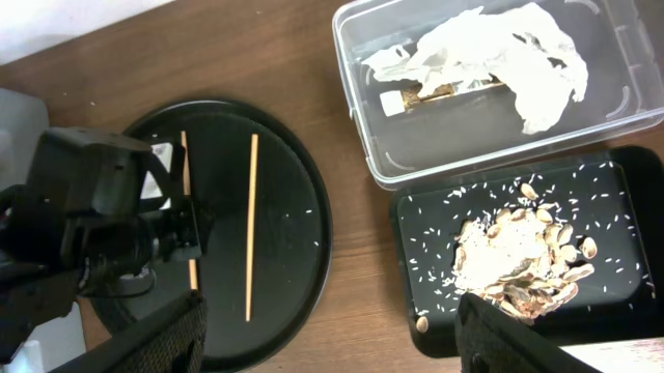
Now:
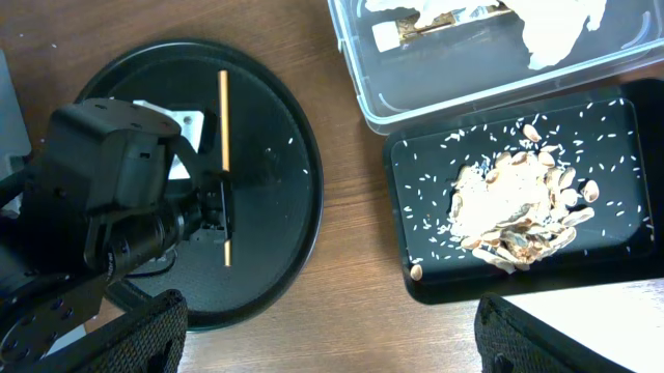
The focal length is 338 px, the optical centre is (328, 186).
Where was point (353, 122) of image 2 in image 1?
[361, 178]
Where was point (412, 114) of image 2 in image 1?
[416, 175]
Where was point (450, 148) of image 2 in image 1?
[453, 204]
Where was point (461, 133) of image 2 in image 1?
[462, 190]
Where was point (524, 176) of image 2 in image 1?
[524, 232]
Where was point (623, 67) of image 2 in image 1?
[609, 134]
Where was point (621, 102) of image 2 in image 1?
[611, 164]
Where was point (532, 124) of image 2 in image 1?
[529, 183]
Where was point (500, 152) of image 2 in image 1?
[500, 209]
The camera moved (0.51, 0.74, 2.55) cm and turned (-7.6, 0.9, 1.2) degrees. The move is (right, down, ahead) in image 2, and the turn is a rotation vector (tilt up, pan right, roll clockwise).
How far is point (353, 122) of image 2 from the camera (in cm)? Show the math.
In image 1: (361, 178)
Lens distortion: small
Corrected for the turn = (361, 178) rotated by (7.6, -0.9, -1.2) degrees = (355, 132)
Disparity in y = 132 - 122 = 10 px
Pixels from centre = 132 - 186 = -54 px
Depth = (focal length * move down - pixels from centre * move ahead) / disparity = (338 * 0.74 - (-54) * 2.55) / 10 = (250.12 - (-137.7)) / 10 = 387.82 / 10 = 38.8 cm
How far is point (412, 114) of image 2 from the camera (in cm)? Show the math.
In image 1: (416, 175)
Lens distortion: small
Corrected for the turn = (416, 175) rotated by (7.6, -0.9, -1.2) degrees = (411, 128)
Disparity in y = 128 - 114 = 14 px
Pixels from centre = 128 - 186 = -58 px
Depth = (focal length * move down - pixels from centre * move ahead) / disparity = (338 * 0.74 - (-58) * 2.55) / 14 = (250.12 - (-147.9)) / 14 = 398.02 / 14 = 28.4 cm
